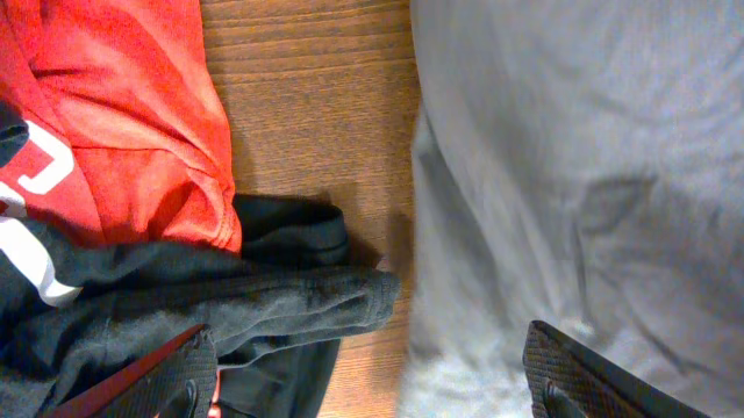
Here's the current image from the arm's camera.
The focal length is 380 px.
<question>If the jaws kept going straight ahead, would they pass within 2 inches of the red T-shirt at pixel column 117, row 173? (Y/N)</question>
<answer>N</answer>
<question>Along the approach direction, how far is the red T-shirt past the fingertips (inches)? Leave out the unit.</question>
<answer>3.8</answer>
<question>What's the left/right, up/down, in/out move that gets the jaws onto the grey cloth at pixel column 579, row 144 (inches)? Leave out the unit. Count right and up and forward as positive.</question>
<answer>[4.4, 0.6, 5.1]</answer>
